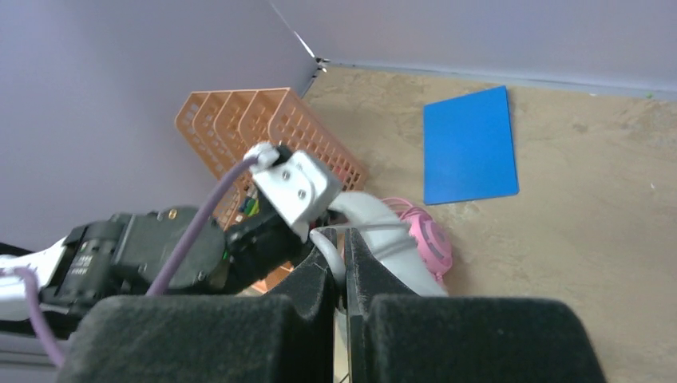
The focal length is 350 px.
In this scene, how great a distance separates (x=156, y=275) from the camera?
211 millimetres

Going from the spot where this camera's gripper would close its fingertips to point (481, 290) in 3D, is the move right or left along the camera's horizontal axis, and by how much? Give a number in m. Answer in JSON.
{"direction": "right", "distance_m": 0.211}

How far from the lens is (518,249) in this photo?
527 mm

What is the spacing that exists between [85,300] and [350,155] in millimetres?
513

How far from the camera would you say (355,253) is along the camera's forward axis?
10.9 centimetres

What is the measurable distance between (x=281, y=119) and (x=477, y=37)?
16.04 inches

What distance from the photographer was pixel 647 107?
1.716 ft

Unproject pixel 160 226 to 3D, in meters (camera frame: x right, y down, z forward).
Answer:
(-0.122, 0.019, 0.228)

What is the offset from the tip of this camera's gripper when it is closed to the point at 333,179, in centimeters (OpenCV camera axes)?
(-0.7, -2.8, 10.8)

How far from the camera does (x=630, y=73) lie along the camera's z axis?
0.542m

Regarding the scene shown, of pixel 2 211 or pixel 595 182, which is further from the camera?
pixel 2 211

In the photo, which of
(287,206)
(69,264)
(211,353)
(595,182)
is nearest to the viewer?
(211,353)

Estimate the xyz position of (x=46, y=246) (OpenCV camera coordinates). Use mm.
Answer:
(-649, 108, 744)

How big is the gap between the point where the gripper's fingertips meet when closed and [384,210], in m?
0.169

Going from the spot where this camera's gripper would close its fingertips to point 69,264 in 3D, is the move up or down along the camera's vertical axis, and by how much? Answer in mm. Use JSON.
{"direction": "down", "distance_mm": 41}

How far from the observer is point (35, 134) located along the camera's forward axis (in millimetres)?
676

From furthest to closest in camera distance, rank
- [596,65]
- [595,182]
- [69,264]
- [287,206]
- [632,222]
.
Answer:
1. [596,65]
2. [595,182]
3. [632,222]
4. [69,264]
5. [287,206]

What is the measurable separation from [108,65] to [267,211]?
66.2 cm

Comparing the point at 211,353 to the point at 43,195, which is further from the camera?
the point at 43,195

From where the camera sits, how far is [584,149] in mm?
542

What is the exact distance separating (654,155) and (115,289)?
67.2cm

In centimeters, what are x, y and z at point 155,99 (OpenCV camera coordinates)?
(-44.6, -23.0, 80.7)

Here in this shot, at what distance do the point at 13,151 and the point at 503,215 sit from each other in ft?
2.985

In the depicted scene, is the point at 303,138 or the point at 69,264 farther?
the point at 303,138

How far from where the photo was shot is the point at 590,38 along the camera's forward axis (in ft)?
1.735

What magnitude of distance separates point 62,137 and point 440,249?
2.548ft

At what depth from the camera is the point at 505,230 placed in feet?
1.803
